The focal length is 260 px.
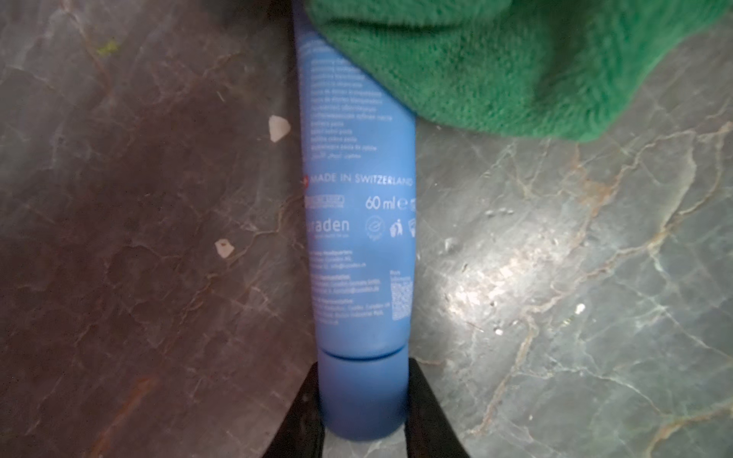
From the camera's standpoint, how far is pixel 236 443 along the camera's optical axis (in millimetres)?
109

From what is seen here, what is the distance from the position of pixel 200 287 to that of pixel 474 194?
0.369ft

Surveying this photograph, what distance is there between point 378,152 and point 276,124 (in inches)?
1.84

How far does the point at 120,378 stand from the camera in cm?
10.9

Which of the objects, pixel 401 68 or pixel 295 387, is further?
pixel 295 387

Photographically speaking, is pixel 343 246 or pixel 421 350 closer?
pixel 343 246

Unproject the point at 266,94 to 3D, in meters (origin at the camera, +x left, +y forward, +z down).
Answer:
(0.036, 0.096, -0.046)

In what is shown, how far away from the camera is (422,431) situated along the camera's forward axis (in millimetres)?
66

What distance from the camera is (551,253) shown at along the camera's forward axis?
9.5 centimetres

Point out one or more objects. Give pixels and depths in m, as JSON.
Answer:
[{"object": "blue toothpaste tube", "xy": [357, 221], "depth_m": 0.072}, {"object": "green cloth", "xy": [516, 67], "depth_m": 0.077}]

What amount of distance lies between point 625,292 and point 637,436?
5.4 cm

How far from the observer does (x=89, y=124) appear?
0.101m

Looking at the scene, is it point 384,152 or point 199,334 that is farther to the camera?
point 199,334

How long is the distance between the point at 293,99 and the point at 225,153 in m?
0.032

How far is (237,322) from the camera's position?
0.341ft

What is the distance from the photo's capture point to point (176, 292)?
0.105 meters

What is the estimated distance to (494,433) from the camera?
0.333ft

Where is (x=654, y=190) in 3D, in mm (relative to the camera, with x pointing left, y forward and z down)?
(-103, 91, -12)
